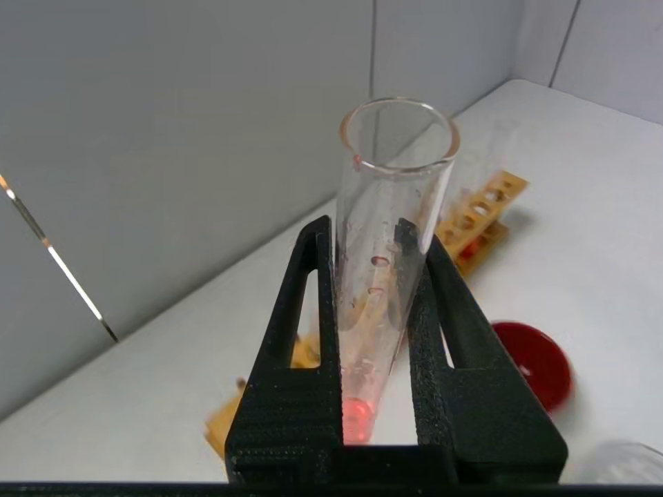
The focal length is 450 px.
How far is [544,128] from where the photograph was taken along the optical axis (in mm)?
721

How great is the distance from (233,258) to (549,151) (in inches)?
19.62

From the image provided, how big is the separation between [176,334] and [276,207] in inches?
7.65

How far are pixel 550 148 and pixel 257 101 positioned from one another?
0.47 meters

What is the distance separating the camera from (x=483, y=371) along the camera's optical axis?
79 millimetres

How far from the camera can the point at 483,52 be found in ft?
2.39

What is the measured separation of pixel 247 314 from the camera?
1.647 ft

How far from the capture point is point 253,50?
0.42m

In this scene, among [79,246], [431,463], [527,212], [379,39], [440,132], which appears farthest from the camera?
[527,212]

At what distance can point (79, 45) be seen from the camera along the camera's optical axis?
32.1 centimetres

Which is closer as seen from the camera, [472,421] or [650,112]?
[472,421]

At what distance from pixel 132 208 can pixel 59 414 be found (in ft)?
0.71

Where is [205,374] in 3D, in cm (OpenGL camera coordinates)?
(-12.9, -12.9, -45.5)

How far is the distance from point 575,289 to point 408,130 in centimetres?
48.4

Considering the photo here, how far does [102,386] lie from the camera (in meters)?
0.45

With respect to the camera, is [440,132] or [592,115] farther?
[592,115]

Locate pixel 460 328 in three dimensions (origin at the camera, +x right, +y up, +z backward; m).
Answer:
(0.026, -0.016, -0.091)

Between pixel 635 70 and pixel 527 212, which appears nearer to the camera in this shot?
pixel 527 212

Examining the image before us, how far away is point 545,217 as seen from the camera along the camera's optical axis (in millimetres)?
583

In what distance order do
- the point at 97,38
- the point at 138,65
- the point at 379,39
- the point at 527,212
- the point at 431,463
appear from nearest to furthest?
the point at 431,463, the point at 97,38, the point at 138,65, the point at 379,39, the point at 527,212

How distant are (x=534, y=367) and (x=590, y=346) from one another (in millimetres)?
118

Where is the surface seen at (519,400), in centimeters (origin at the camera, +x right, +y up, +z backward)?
(3.1, -2.5, -7.3)

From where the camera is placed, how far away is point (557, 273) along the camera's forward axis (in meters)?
0.52
